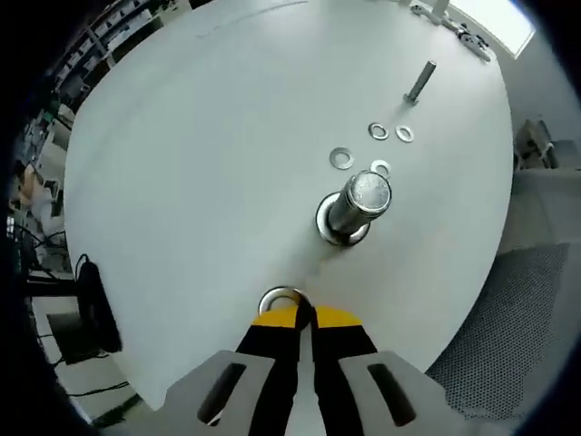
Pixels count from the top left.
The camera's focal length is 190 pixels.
Give the depth of the surface at (163, 170) relative to the camera.
148 mm.
How far off is the large threaded steel stud at (360, 202) from whoever took this picture?
73 mm.
I need to know which is nearer the camera, the round white table at (209, 136) or the surface at (258, 288).
The surface at (258, 288).
What's the distance from my viewpoint to the slim steel bolt at (419, 83)?
127 mm.
If I'm looking through this camera, how far away is the surface at (212, 235)?
137 mm.
